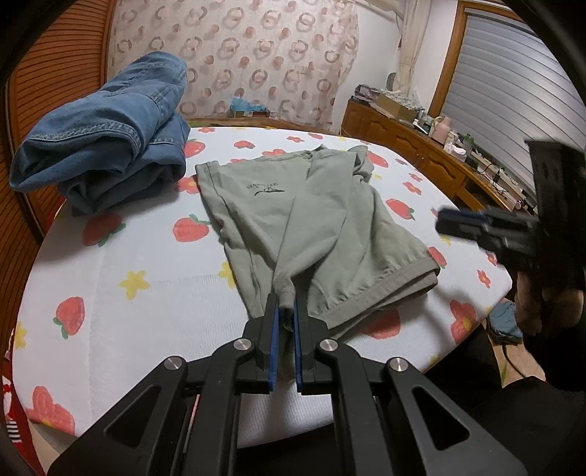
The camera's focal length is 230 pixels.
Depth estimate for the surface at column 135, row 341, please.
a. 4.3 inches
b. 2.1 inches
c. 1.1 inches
a

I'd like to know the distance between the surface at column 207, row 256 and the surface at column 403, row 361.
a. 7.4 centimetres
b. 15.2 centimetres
b

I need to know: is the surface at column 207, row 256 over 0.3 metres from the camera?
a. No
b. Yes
a

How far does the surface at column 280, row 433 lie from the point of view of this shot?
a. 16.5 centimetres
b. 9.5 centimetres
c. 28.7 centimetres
b

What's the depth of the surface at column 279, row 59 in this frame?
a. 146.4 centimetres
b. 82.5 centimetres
a

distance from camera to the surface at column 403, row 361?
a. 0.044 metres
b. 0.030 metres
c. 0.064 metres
c

